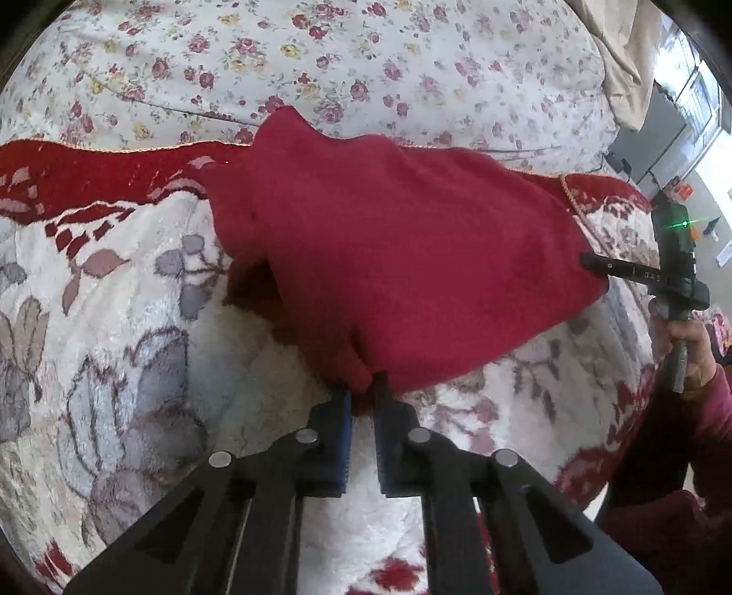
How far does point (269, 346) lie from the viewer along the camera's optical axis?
14.5 cm

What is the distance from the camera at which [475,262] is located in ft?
0.595

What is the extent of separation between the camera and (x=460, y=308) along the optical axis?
162mm

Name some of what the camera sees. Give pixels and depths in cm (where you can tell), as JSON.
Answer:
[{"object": "dark red garment", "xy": [402, 256], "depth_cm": 16.0}, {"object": "floral quilt", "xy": [366, 59]}, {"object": "plush blanket", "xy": [137, 343], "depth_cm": 11.6}]

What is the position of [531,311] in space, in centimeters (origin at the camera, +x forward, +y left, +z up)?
(18.6, -12.8, -0.3)

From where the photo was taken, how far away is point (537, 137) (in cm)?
42.1

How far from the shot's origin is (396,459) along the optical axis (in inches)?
2.91

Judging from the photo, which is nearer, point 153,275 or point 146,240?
point 153,275

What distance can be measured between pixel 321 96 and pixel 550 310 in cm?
34.8

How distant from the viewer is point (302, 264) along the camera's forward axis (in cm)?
14.1

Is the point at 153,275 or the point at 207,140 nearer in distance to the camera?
the point at 153,275

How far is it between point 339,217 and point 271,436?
4.96 inches

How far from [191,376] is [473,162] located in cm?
32.4

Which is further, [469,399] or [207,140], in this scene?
[207,140]

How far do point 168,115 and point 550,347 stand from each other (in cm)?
47.5

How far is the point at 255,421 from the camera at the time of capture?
12.2 centimetres

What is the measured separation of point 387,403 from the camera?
0.100 m

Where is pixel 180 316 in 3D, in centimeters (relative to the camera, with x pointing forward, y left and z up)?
(13.9, 10.6, -0.5)
